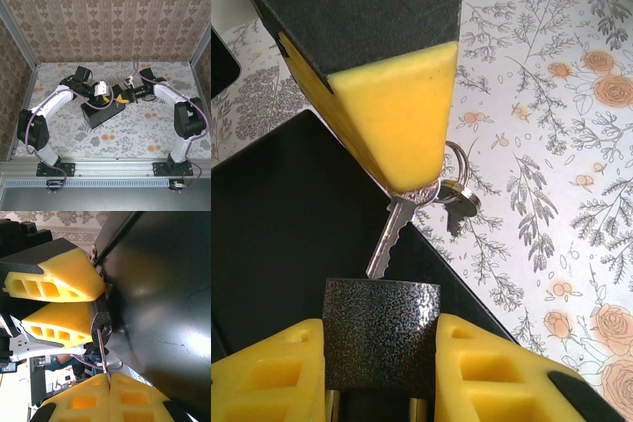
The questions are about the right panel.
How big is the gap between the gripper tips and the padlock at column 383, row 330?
0.9 cm
